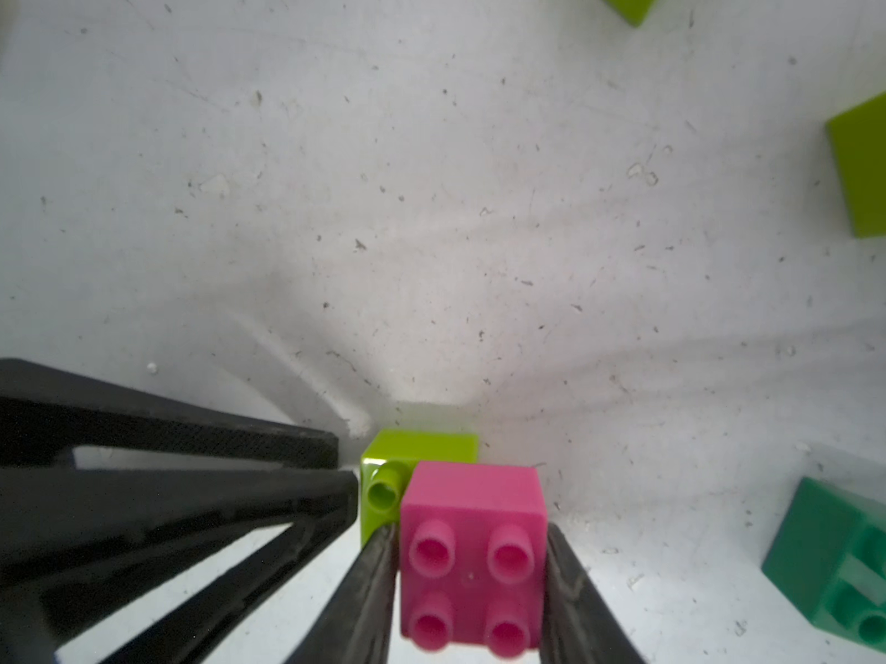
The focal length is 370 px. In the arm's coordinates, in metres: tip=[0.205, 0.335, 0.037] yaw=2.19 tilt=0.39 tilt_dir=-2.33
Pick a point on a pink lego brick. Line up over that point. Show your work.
Pink lego brick: at (473, 510)
Going straight down, the gripper lands at: (473, 543)
Error right in the picture ≈ 0.001 m
Error up in the picture ≈ 0.017 m
Picture right, in the arm's axes = (cos(yaw), sin(yaw)) = (cos(2.19), sin(2.19)) = (-0.580, 0.814)
Picture up, in the arm's axes = (-sin(yaw), cos(yaw)) = (-0.814, -0.580)
Move = error right · picture right + error up · picture up = 0.001 · (-0.580, 0.814) + 0.017 · (-0.814, -0.580) = (-0.014, -0.009) m
New position = tip + move = (0.205, 0.335) + (-0.014, -0.009) = (0.191, 0.326) m
Distance to move = √((-0.014)² + (-0.009)²) = 0.017 m
Lined up before moving (within 0.02 m)? 0.017 < 0.02, so yes
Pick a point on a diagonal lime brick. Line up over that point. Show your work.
Diagonal lime brick: at (396, 450)
Going straight down, the gripper lands at: (473, 543)
Error right in the picture ≈ -0.021 m
Error up in the picture ≈ 0.020 m
Picture right, in the arm's axes = (cos(yaw), sin(yaw)) = (cos(2.19), sin(2.19)) = (-0.580, 0.814)
Picture up, in the arm's axes = (-sin(yaw), cos(yaw)) = (-0.814, -0.580)
Move = error right · picture right + error up · picture up = -0.021 · (-0.580, 0.814) + 0.020 · (-0.814, -0.580) = (-0.004, -0.029) m
New position = tip + move = (0.205, 0.335) + (-0.004, -0.029) = (0.201, 0.306) m
Distance to move = √((-0.004)² + (-0.029)²) = 0.029 m
Lined up before moving (within 0.02 m)? 0.029 ≥ 0.02, so no
